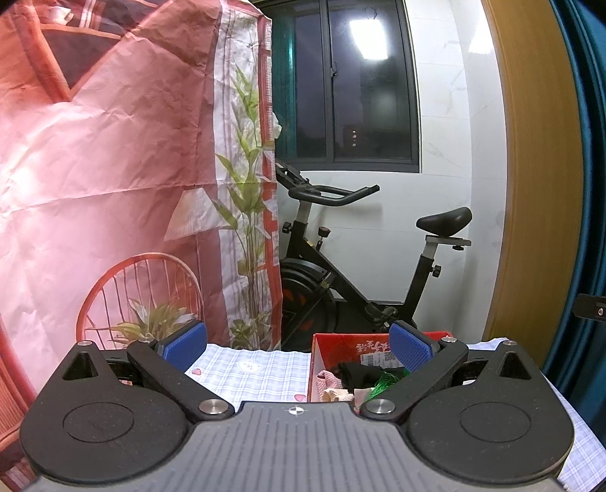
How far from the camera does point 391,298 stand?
1464mm

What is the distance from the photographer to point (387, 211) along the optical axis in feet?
4.537

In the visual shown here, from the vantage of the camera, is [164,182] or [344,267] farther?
[344,267]

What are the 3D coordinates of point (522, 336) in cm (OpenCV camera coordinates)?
(78.4, 28.2, 71.7)

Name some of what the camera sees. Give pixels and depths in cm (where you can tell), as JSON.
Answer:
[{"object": "black cloth", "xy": [360, 375], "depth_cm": 44.0}, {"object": "printed red backdrop", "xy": [114, 170], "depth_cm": 45.8}, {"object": "pink cloth", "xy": [333, 386], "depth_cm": 44.7}, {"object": "black exercise bike", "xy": [348, 291], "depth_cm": 126.3}, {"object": "red cardboard box", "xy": [343, 346], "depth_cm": 57.6}, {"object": "dark window", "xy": [360, 83]}]

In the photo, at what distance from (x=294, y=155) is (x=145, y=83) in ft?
4.114

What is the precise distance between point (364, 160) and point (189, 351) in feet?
5.012

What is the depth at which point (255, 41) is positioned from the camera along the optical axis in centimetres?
85.7

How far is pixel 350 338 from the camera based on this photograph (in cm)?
57.0

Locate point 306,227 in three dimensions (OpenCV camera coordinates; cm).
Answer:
(4.9, -13.0, 131.5)

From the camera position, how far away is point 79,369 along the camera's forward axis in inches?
2.78

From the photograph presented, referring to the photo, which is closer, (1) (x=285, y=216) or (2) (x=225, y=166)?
(2) (x=225, y=166)

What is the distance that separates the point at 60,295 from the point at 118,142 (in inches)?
12.50

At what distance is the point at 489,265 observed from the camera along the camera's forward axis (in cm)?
96.1

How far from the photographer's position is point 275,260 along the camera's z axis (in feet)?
3.917

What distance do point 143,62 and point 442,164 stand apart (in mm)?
1320

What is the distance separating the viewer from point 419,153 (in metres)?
1.277

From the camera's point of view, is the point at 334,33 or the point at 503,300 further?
the point at 334,33
